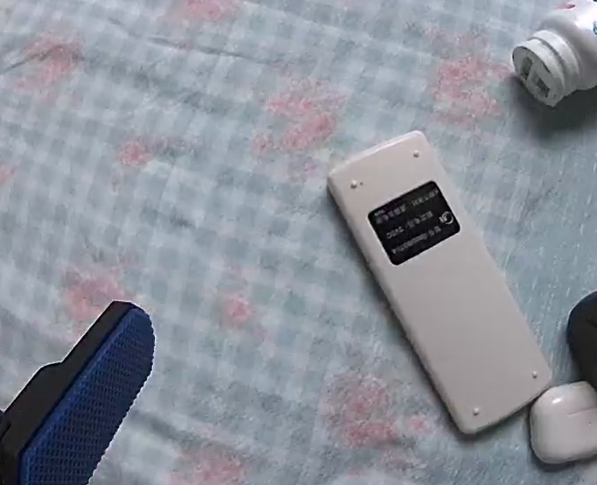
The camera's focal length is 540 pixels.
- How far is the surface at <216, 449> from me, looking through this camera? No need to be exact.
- Approx. 27 cm
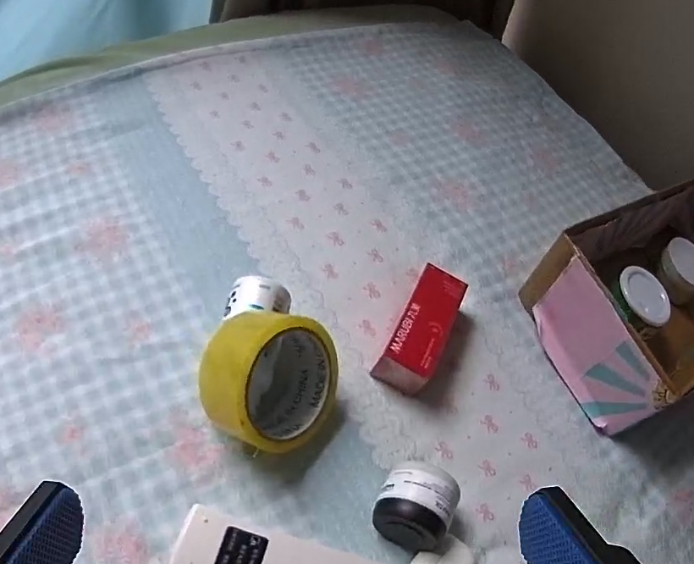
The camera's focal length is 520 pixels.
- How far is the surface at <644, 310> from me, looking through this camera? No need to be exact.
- Approx. 45 cm
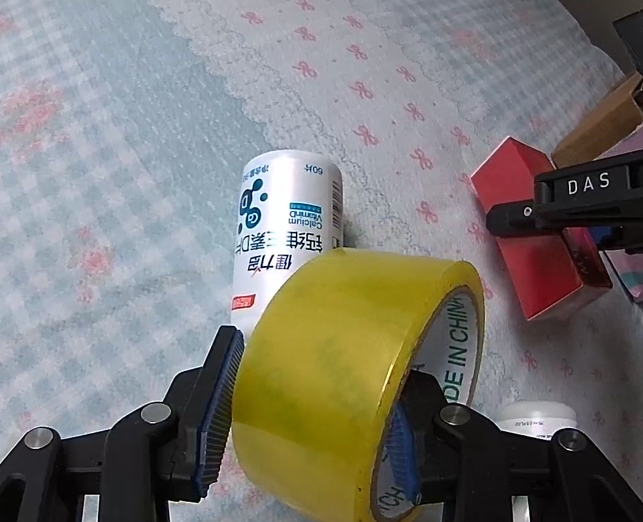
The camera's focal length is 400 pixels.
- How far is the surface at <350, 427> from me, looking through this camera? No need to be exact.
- Approx. 8 cm
